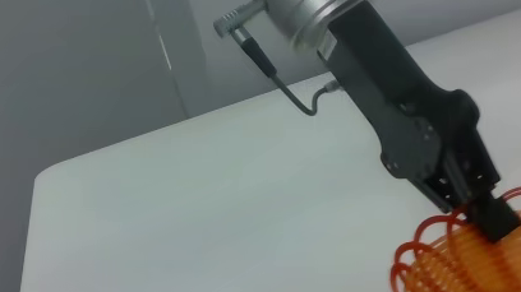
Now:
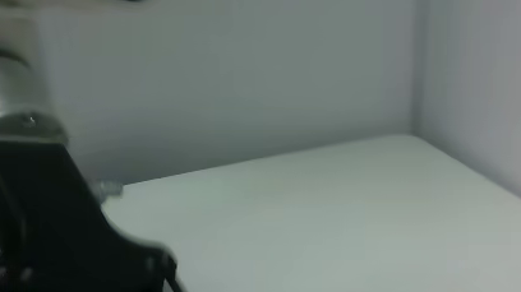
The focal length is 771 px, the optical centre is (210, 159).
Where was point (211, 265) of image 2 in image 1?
[361, 142]
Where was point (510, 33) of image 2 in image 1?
out of view
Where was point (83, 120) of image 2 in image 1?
[220, 49]
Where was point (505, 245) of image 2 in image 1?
out of view
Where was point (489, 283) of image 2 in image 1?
out of view
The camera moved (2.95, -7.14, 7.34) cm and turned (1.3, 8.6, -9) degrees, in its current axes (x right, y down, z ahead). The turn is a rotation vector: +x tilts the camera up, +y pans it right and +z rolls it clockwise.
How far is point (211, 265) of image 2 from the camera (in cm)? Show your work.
Same point in image 1: (361, 142)
Lens distortion: small
Without the rotation = (361, 142) rotated by (-1.3, -8.6, 9) degrees = (243, 174)
Parallax in y = 174 - 265 = -91 px
Pixels from centre = 174 - 159 = 15 px
Depth = (focal length * move down - pixels from centre * move ahead) / parallax = (771 * (-7.14) - 15 * 7.34) / (-91) = (-5504.94 - 110.1) / (-91) = -5615.04 / (-91) = 61.7 cm
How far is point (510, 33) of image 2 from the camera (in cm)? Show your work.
Same point in image 1: out of view, so can't triangulate
Estimated depth ~ 69.1 cm
